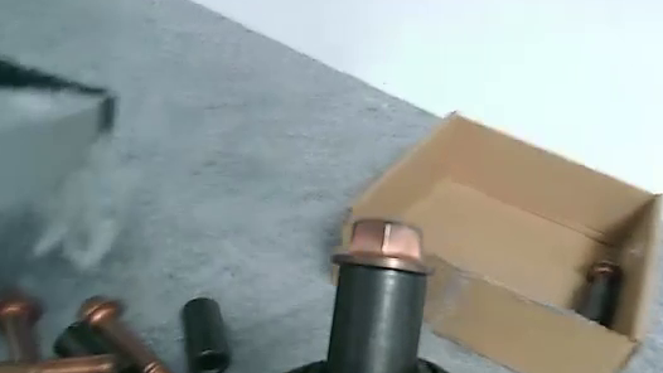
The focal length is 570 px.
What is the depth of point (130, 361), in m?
0.236
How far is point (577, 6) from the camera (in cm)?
40.2
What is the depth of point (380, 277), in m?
0.113
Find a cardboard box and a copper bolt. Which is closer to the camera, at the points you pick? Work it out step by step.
Cardboard box: at (516, 221), depth ≈ 38.9 cm
Copper bolt: at (101, 313), depth ≈ 25.0 cm
Depths: 25.0 < 38.9
Closer: copper bolt
